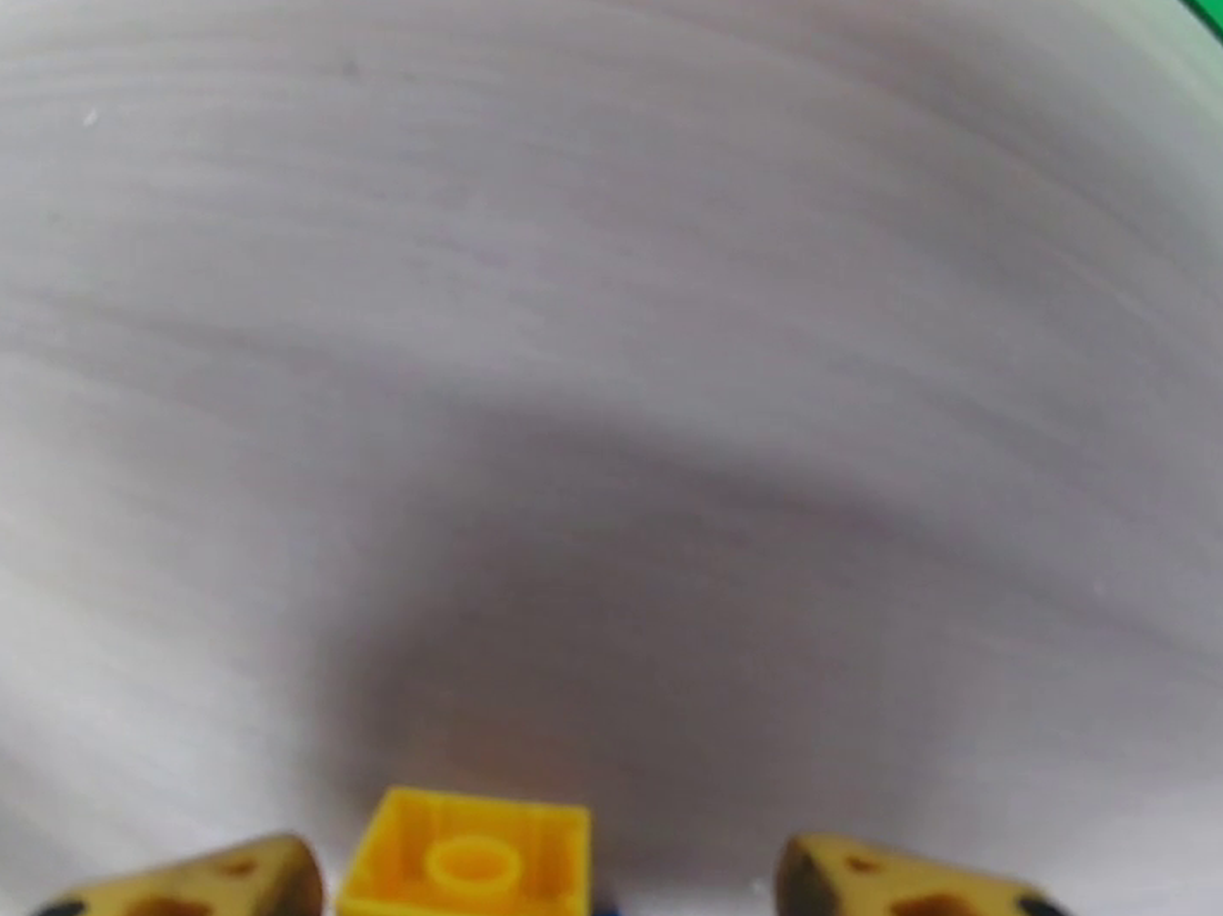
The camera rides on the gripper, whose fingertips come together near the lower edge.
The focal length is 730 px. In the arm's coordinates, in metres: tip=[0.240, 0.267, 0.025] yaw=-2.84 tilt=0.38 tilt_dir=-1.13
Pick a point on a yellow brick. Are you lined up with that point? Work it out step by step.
Yellow brick: at (465, 897)
Spot straight below the gripper: (572, 879)
Error right in the picture ≈ -0.013 m
Error up in the picture ≈ 0.002 m
Picture right, in the arm's axes = (cos(yaw), sin(yaw)) = (cos(-2.84), sin(-2.84)) = (-0.955, -0.297)
Picture up, in the arm's axes = (-sin(yaw), cos(yaw)) = (0.297, -0.955)
Move = error right × picture right + error up × picture up = -0.013 × (-0.955, -0.297) + 0.002 × (0.297, -0.955) = (0.013, 0.002) m
Goal = tip + move = (0.240, 0.267) + (0.013, 0.002) = (0.253, 0.269) m
Length of the move = √(0.013² + 0.002²) = 0.013 m
Lined up (within 0.02 m)? 0.013 < 0.02, so yes
